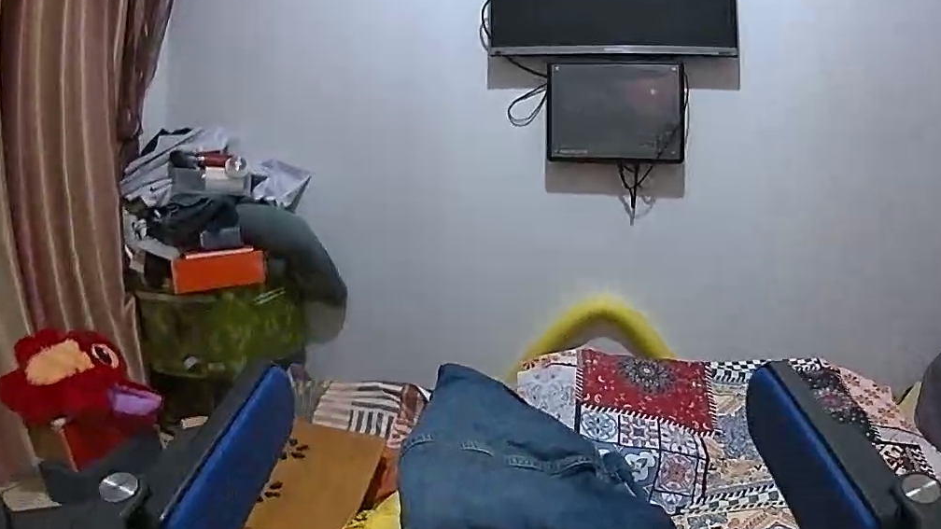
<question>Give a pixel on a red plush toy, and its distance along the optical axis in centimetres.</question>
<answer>(69,370), 80 cm</answer>
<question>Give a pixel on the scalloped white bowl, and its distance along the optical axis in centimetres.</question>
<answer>I don't see a scalloped white bowl.</answer>
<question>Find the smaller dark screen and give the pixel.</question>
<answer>(615,110)</answer>
